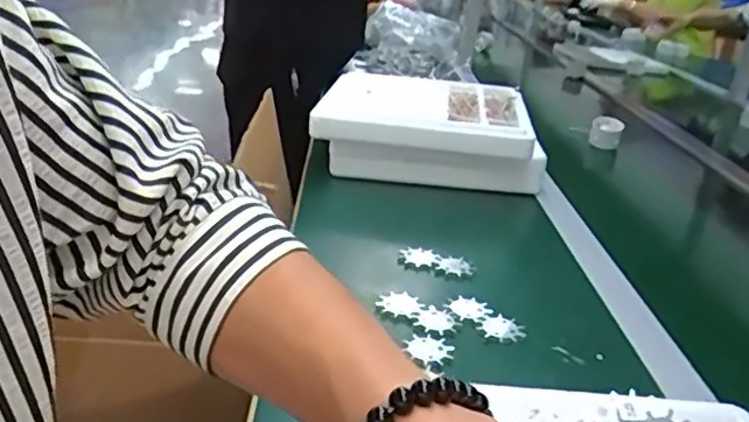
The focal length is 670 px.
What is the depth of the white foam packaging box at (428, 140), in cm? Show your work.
Edges: (309, 132), (545, 154)
Physical span: about 32.5 cm
Span in the image = sqrt((545 - 309)^2 + (154 - 132)^2) = 237 px
Depth = focal length * physical span / span in the image = 670 * 32.5 / 237 = 91.9 cm
